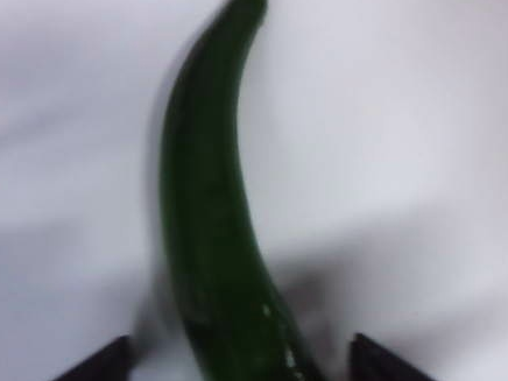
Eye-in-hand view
Wrist camera view: which way, up or down, to aim the gripper at the cucumber @ [238, 317]?
up
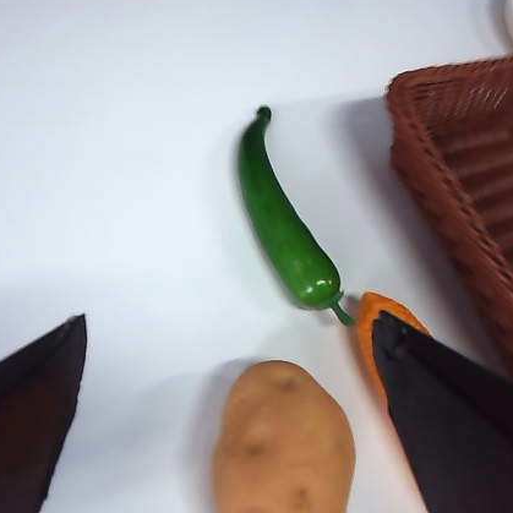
Wrist camera view: which way, up or down, to aim the gripper at the potato?
down
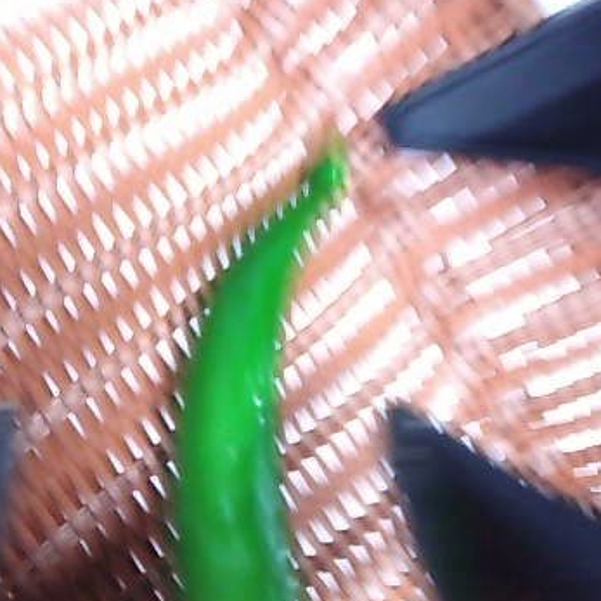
Wrist camera view: which way, up or down, to aim the gripper at the cucumber @ [243, 510]?
down
